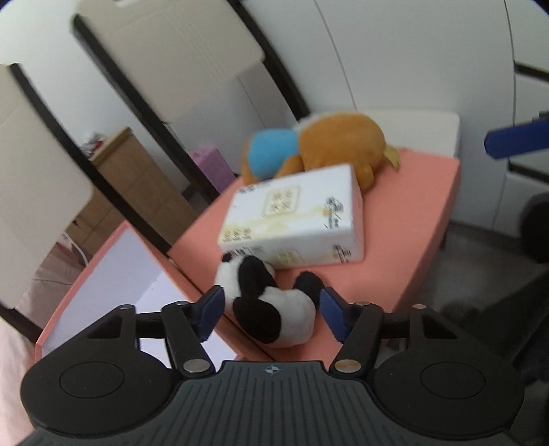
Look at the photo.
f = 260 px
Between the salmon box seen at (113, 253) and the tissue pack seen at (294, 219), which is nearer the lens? The tissue pack
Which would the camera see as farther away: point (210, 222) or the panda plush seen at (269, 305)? Point (210, 222)
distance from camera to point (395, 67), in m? 0.365 m
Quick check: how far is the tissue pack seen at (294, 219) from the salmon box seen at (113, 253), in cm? 30.6 cm
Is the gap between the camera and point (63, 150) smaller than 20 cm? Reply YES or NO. NO
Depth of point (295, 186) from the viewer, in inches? 9.7 in
